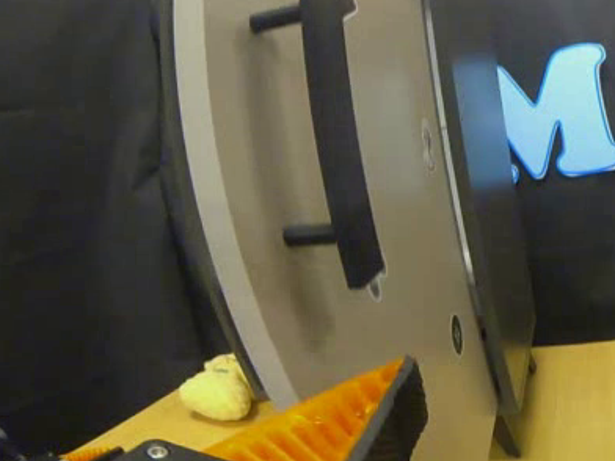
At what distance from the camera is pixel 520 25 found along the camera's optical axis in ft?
2.769

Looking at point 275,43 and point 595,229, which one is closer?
point 275,43

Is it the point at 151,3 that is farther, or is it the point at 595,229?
the point at 151,3

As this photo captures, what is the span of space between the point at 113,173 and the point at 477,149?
107.3cm

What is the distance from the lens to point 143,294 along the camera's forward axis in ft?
4.351

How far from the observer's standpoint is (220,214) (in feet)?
0.584

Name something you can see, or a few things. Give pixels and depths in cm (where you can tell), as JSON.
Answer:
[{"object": "door", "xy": [317, 190]}, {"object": "yellow toy", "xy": [218, 388], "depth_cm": 91.3}]

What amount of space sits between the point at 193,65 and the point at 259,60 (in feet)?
0.124

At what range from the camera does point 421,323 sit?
353 mm

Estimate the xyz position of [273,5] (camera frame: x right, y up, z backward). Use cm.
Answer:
(-2.3, 10.7, -20.2)

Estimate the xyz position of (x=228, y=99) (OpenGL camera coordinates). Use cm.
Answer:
(-3.2, 5.1, -17.8)

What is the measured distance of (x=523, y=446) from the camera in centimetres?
62.1

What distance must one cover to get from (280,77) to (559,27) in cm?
84.5

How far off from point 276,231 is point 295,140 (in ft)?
0.158

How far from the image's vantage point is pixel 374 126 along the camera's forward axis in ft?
1.035

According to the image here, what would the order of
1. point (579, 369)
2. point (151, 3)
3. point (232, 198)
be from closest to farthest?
point (232, 198), point (579, 369), point (151, 3)

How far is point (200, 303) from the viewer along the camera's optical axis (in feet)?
4.187

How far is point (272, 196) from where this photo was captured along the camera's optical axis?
0.202 m
